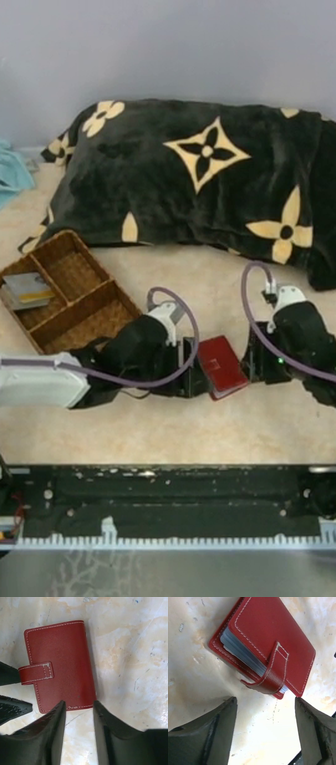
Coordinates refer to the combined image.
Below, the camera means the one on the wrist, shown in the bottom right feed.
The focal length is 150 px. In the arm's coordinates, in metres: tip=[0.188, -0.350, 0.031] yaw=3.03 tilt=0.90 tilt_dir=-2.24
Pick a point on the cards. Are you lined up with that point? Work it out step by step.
Cards: pixel (242, 655)
Going straight down, the gripper lands at: (254, 696)
Gap right in the picture ≈ -0.023 m
Gap up in the picture ≈ 0.044 m
Picture right, in the arm's axes = (cos(yaw), sin(yaw)) = (cos(3.03), sin(3.03)) = (-0.994, 0.111)
Picture up, in the arm's axes = (-sin(yaw), cos(yaw)) = (-0.111, -0.994)
Move = gap right * picture right + gap up * picture up = -0.023 * (-0.994, 0.111) + 0.044 * (-0.111, -0.994) = (0.018, -0.046) m
Target = tip + move = (0.188, -0.350) + (0.018, -0.046) = (0.206, -0.396) m
Length of the move = sqrt(0.018^2 + (-0.046)^2) = 0.049 m
Lined up (within 0.02 m)? 0.049 >= 0.02, so no
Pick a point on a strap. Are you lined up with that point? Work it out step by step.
Strap: pixel (273, 672)
Going straight down, the gripper lands at: (254, 696)
Gap right in the picture ≈ -0.007 m (measured parallel to the ground, though from here the point appears right of the landing spot)
Gap up in the picture ≈ 0.029 m
Picture right, in the arm's axes = (cos(yaw), sin(yaw)) = (cos(3.03), sin(3.03)) = (-0.994, 0.111)
Picture up, in the arm's axes = (-sin(yaw), cos(yaw)) = (-0.111, -0.994)
Move = gap right * picture right + gap up * picture up = -0.007 * (-0.994, 0.111) + 0.029 * (-0.111, -0.994) = (0.004, -0.030) m
Target = tip + move = (0.188, -0.350) + (0.004, -0.030) = (0.192, -0.380) m
Length of the move = sqrt(0.004^2 + (-0.030)^2) = 0.030 m
Lined up (within 0.02 m)? 0.030 >= 0.02, so no
